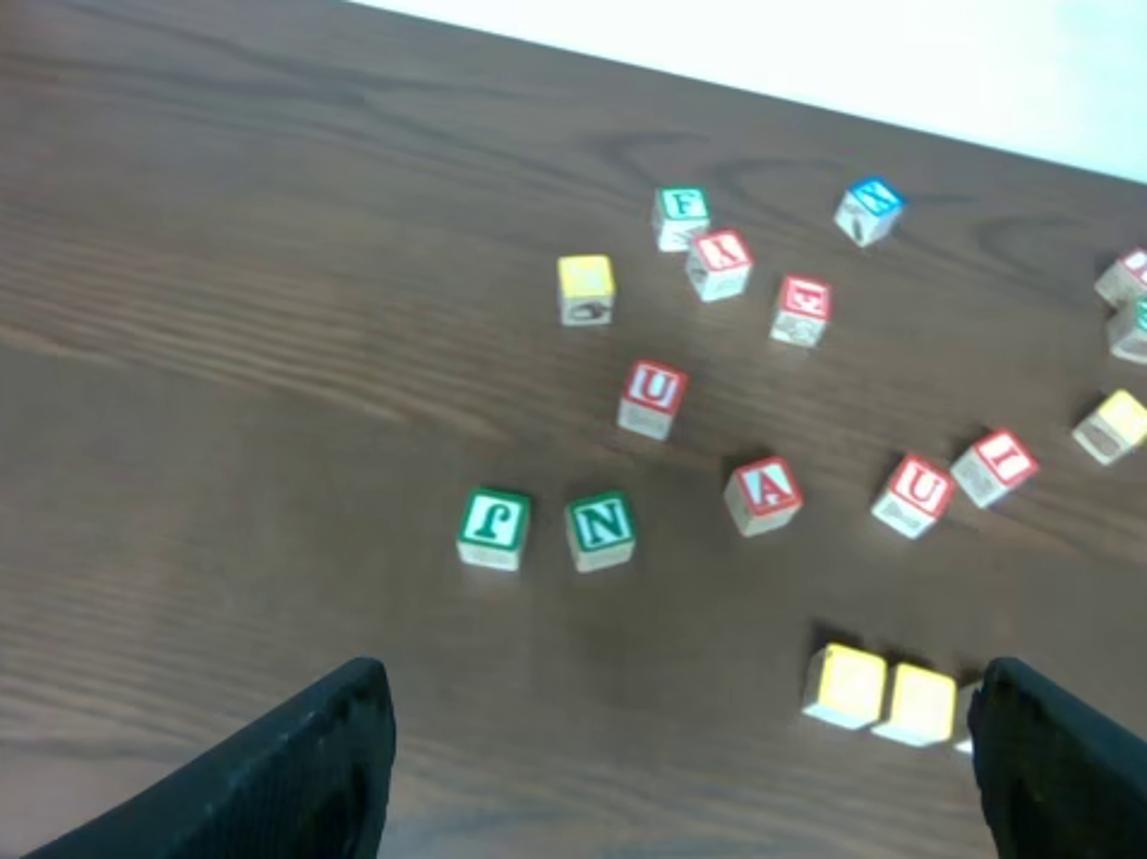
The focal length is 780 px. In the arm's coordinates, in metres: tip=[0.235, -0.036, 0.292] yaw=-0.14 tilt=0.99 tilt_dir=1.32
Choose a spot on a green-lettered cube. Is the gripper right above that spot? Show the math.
Green-lettered cube: at (601, 519)
Going straight down, the gripper lands at: (561, 826)
Error right in the image ≈ 0.008 m
Error up in the image ≈ 0.138 m
Image right, in the arm's axes = (cos(yaw), sin(yaw)) = (cos(-0.14), sin(-0.14)) = (0.990, -0.140)
Image up, in the arm's axes = (-sin(yaw), cos(yaw)) = (0.140, 0.990)
Move = error right × image right + error up × image up = 0.008 × (0.990, -0.140) + 0.138 × (0.140, 0.990) = (0.027, 0.136) m
New position = tip + move = (0.235, -0.036) + (0.027, 0.136) = (0.262, 0.100) m
Distance to move = √(0.027² + 0.136²) = 0.139 m
Lined up (within 0.02 m)? 0.139 ≥ 0.02, so no
